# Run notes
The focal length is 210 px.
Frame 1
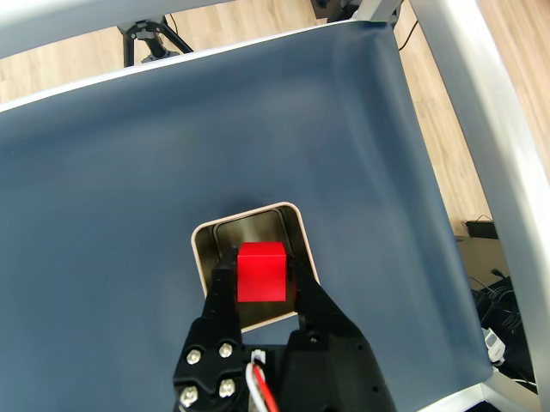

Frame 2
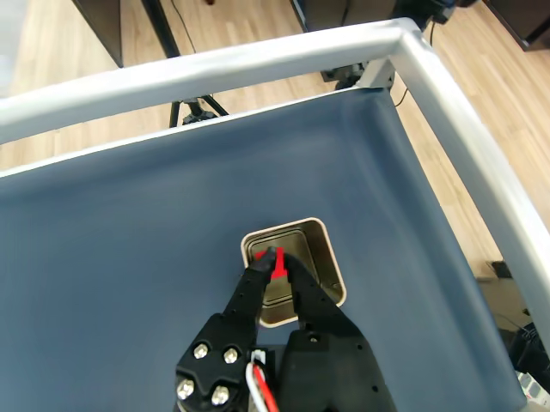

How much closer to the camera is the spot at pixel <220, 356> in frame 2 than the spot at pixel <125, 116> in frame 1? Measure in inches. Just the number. 5.2
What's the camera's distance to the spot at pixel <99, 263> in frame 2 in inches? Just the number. 9.1
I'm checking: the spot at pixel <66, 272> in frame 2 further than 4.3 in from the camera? yes
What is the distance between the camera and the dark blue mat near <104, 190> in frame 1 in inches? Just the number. 7.8
